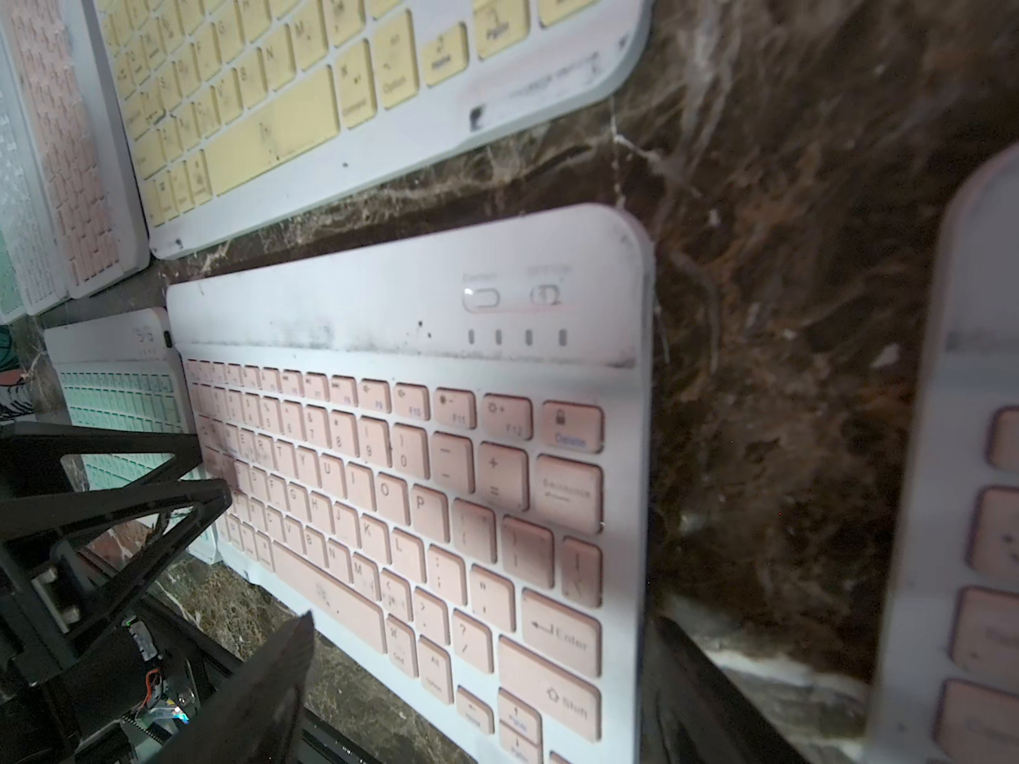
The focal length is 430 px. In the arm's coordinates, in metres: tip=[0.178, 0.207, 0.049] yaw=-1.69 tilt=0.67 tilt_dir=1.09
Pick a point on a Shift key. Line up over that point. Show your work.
Shift key: at (551, 688)
Spot straight below the gripper: (525, 581)
Gap right in the picture ≈ 0.009 m
Gap up in the picture ≈ -0.027 m
Picture right, in the arm's axes = (cos(yaw), sin(yaw)) = (cos(-1.69), sin(-1.69)) = (-0.119, -0.993)
Picture up, in the arm's axes = (-sin(yaw), cos(yaw)) = (0.993, -0.119)
Move = gap right × picture right + gap up × picture up = 0.009 × (-0.119, -0.993) + (-0.027) × (0.993, -0.119) = (-0.028, -0.006) m
New position = tip + move = (0.178, 0.207) + (-0.028, -0.006) = (0.150, 0.201) m
Length of the move = √((-0.028)² + (-0.006)²) = 0.029 m
Lined up to begin with (within 0.02 m)? 0.029 ≥ 0.02, so no
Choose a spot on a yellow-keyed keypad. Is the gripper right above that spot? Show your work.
Yellow-keyed keypad: at (445, 54)
Spot straight below the gripper: (525, 581)
Gap right in the picture ≈ -0.032 m
Gap up in the picture ≈ 0.123 m
Picture right, in the arm's axes = (cos(yaw), sin(yaw)) = (cos(-1.69), sin(-1.69)) = (-0.119, -0.993)
Picture up, in the arm's axes = (-sin(yaw), cos(yaw)) = (0.993, -0.119)
Move = gap right × picture right + gap up × picture up = -0.032 × (-0.119, -0.993) + 0.123 × (0.993, -0.119) = (0.126, 0.017) m
New position = tip + move = (0.178, 0.207) + (0.126, 0.017) = (0.304, 0.224) m
Length of the move = √(0.126² + 0.017²) = 0.127 m
Lined up (within 0.02 m)? 0.127 ≥ 0.02, so no
